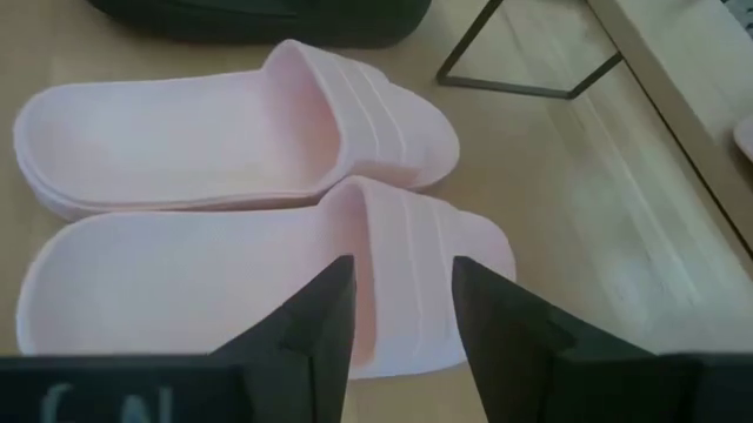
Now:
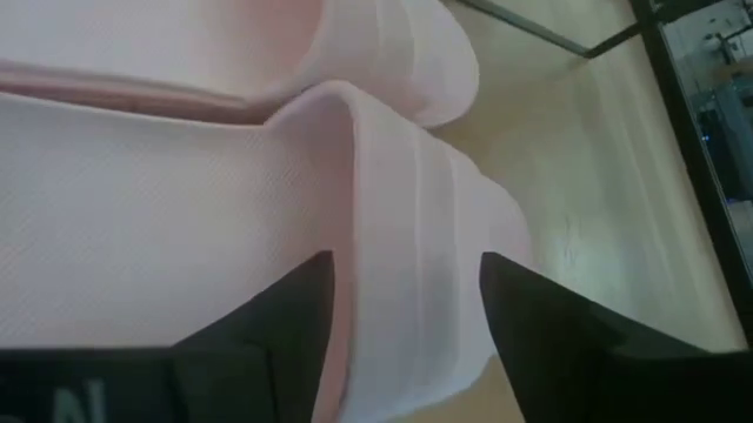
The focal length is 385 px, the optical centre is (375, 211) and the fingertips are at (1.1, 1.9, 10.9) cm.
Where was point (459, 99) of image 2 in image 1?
[446, 162]
